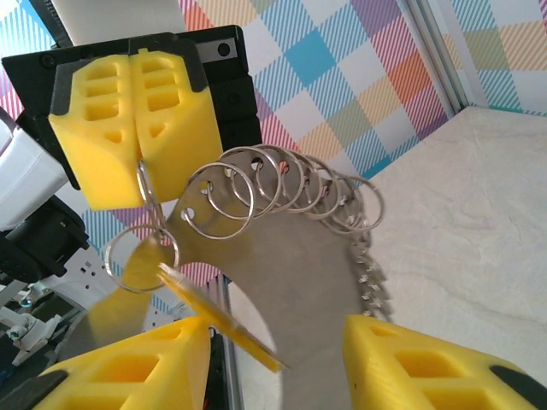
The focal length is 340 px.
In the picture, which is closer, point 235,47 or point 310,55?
point 235,47

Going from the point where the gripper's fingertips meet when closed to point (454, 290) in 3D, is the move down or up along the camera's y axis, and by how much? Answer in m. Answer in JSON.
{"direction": "down", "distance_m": 0.081}

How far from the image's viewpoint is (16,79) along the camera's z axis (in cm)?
13.5

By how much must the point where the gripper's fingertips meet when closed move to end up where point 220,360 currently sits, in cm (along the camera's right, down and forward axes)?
(-9.1, 25.1, 52.6)

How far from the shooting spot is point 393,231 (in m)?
0.612

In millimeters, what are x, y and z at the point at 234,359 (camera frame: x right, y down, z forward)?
(-64, 283, 618)

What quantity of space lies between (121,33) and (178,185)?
0.096 m

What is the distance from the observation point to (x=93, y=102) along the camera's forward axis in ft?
0.347

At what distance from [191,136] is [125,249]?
2.568 ft

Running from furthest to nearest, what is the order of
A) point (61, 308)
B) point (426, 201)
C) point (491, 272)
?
1. point (61, 308)
2. point (426, 201)
3. point (491, 272)

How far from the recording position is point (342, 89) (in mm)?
764

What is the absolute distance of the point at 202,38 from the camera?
0.158 meters

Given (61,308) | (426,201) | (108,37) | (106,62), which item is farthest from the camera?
(61,308)

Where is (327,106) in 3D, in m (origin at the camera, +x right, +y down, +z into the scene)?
(0.134, -0.230, 0.772)

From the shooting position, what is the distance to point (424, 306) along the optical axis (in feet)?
1.528

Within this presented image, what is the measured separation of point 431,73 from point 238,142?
785 mm

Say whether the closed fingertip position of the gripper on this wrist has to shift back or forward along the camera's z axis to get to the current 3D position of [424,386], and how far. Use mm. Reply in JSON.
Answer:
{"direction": "back", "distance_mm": 34}

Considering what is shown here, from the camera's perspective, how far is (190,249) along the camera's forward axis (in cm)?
10.0

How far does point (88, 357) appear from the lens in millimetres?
70

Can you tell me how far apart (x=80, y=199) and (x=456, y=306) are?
72.1cm

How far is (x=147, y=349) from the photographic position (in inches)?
2.84

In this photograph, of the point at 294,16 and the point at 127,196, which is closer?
the point at 127,196

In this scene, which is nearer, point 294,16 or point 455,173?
point 455,173

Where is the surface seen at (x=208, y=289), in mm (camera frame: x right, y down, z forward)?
(-155, 213, 860)

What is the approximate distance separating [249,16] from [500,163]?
1.800ft

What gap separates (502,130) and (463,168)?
115 millimetres

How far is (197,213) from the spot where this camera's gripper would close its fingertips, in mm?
40
